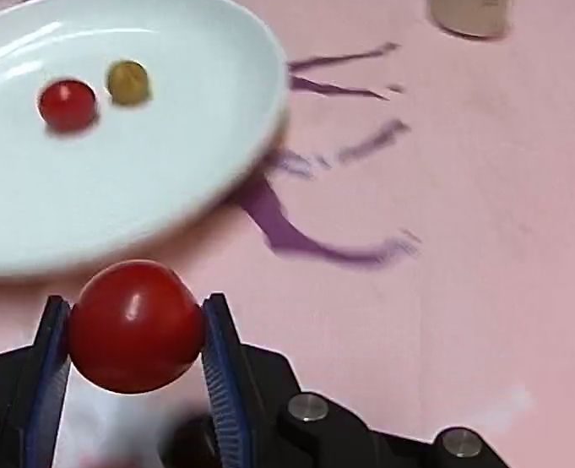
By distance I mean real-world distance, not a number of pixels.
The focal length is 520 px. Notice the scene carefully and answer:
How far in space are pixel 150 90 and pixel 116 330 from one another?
0.735 ft

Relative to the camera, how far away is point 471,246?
9.19 inches

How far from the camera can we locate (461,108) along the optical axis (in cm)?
29.4

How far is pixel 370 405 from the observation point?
18.9 cm

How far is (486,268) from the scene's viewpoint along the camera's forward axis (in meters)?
0.226

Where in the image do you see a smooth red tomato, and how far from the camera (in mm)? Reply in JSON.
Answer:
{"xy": [136, 328], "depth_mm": 104}

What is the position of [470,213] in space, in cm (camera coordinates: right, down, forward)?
(9.1, -0.8, 24.4)

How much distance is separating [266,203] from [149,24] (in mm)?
174

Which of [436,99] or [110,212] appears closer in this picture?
[110,212]

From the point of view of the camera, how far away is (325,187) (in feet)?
0.839

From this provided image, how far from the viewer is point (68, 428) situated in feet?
0.582

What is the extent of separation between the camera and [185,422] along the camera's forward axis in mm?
162

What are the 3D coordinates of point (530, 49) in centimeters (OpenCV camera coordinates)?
(18.8, -12.5, 33.9)

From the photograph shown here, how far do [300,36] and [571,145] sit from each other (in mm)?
195

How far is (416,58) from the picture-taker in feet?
1.069

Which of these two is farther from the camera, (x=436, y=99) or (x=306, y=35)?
(x=306, y=35)

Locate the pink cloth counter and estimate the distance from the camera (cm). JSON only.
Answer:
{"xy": [528, 235], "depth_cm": 23.6}

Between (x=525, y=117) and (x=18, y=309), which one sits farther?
(x=525, y=117)

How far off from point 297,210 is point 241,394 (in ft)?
0.546
